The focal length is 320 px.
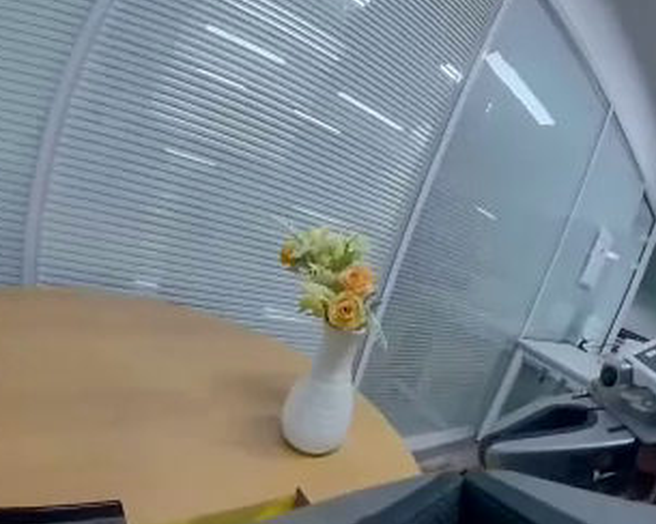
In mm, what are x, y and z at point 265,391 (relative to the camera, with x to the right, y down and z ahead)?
(-124, 235, 600)

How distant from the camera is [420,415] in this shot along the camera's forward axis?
1538 millimetres

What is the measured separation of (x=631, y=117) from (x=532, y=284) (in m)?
1.58

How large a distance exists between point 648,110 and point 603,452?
10.220 feet

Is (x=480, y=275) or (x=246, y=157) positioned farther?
(x=480, y=275)

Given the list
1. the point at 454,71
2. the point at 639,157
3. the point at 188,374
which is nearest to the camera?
the point at 188,374

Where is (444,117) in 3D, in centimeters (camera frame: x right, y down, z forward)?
(39.5, -55.2, 111.7)

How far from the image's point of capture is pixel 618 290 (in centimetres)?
228.3

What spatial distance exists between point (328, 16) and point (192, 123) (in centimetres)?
48.8

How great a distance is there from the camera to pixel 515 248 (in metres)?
1.46

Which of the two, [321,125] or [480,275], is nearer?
[321,125]

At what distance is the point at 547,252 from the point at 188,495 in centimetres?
193.4

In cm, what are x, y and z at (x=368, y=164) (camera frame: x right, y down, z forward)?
(12.4, -32.7, 108.3)

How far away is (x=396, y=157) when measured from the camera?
110.5cm

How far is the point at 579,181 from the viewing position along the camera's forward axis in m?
1.54

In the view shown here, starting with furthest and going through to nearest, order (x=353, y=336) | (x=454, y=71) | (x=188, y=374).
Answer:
(x=454, y=71), (x=188, y=374), (x=353, y=336)

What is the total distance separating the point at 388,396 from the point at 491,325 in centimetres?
68.9

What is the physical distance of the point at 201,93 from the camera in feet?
2.82

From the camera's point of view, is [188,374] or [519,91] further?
[519,91]

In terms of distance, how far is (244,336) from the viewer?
2.678 feet

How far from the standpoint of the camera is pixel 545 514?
2.03 inches

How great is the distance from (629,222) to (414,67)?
96.65 inches

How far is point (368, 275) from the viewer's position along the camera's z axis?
0.38 m
